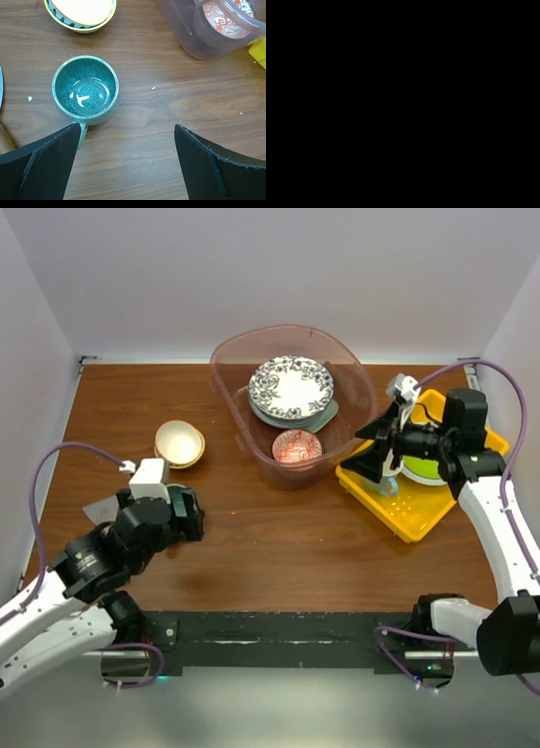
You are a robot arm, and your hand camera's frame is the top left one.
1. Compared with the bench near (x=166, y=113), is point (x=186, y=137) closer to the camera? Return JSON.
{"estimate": true}
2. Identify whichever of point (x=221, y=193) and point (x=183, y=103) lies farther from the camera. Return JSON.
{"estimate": "point (x=183, y=103)"}
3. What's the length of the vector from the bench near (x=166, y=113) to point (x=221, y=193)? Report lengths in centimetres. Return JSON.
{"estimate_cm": 26.4}
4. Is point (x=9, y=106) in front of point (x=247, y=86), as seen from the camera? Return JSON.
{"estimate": true}
